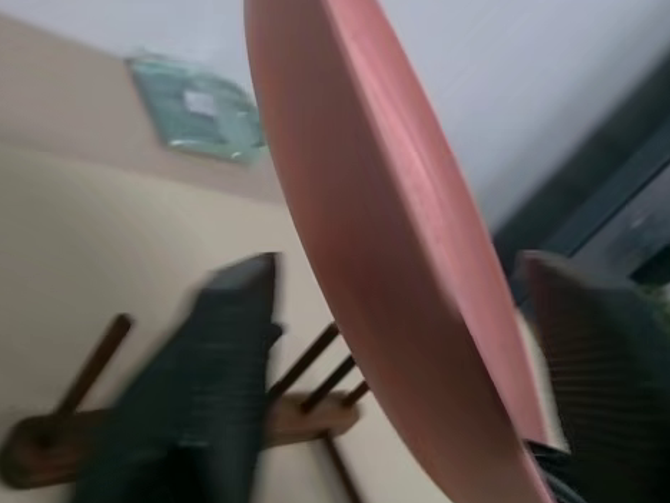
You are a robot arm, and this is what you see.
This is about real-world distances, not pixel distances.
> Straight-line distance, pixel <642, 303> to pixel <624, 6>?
The distance of pixel <642, 303> from pixel <624, 6> is about 38.3 inches.
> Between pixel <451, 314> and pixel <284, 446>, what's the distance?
The distance separating pixel <451, 314> and pixel <284, 446> is roughly 11.0 inches.
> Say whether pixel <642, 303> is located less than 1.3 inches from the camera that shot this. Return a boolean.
False
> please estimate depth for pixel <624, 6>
The distance between the camera and pixel <624, 6> comes out to 33.9 inches.
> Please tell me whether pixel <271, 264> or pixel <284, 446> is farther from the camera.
From the camera's viewpoint, the farther of pixel <271, 264> and pixel <284, 446> is pixel <284, 446>.
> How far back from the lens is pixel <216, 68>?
Judging by eye, pixel <216, 68> is 24.4 inches from the camera.
